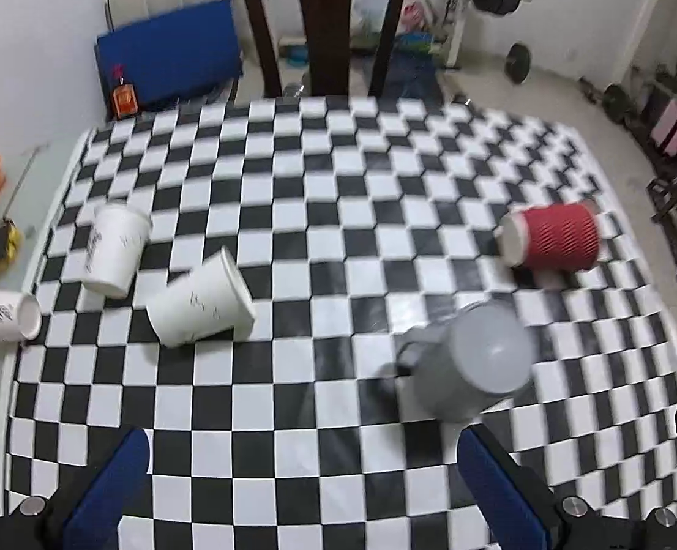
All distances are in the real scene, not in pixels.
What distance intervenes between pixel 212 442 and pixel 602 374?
49.8 centimetres

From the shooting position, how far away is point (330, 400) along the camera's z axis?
0.377 meters

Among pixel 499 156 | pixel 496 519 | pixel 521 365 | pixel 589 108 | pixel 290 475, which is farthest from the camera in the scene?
pixel 589 108

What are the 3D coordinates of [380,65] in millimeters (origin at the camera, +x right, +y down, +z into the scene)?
(149, -676, 1086)

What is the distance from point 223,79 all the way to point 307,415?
1.220 meters

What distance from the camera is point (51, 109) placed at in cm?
77.1

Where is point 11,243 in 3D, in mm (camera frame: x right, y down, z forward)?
(-522, -67, 442)

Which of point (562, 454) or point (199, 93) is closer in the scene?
point (562, 454)

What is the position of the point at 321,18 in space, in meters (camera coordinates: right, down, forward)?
(-0.028, -0.752, 0.919)

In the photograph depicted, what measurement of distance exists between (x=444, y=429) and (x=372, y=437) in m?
0.079

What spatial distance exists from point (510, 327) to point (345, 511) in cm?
23.3

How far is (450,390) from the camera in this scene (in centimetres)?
29.1

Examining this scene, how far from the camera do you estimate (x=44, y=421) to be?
331 mm

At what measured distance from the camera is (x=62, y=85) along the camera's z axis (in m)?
0.806

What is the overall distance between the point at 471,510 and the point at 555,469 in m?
0.121

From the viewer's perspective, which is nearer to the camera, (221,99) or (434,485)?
(434,485)

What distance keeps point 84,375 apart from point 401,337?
14.87 inches

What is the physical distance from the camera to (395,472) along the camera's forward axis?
13.54 inches

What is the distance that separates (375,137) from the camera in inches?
22.80

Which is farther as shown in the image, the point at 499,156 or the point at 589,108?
the point at 589,108

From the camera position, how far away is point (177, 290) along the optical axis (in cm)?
35.5

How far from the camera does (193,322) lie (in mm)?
362

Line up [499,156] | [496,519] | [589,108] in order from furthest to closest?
1. [589,108]
2. [499,156]
3. [496,519]
